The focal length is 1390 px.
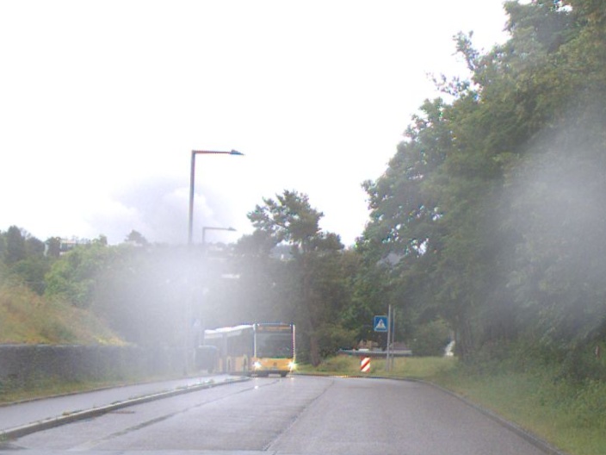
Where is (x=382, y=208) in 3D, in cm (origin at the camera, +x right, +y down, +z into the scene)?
(363, -84, 6317)

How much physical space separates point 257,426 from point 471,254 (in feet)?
79.4

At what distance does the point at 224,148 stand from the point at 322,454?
1464 inches

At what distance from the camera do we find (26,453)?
54.8ft

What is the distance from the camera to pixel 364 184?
63494 mm

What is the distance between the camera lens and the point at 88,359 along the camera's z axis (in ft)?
122

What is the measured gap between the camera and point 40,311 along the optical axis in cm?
3623

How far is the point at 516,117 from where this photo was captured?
3731cm

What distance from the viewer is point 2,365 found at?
28012mm

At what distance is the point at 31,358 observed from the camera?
99.9ft

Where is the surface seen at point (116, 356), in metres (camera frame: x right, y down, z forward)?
(-5.48, 3.65, 41.63)

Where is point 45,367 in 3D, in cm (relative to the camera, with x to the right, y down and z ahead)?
(-576, 300, 3172)

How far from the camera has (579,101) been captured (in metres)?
19.9

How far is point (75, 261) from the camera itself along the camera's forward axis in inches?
3050
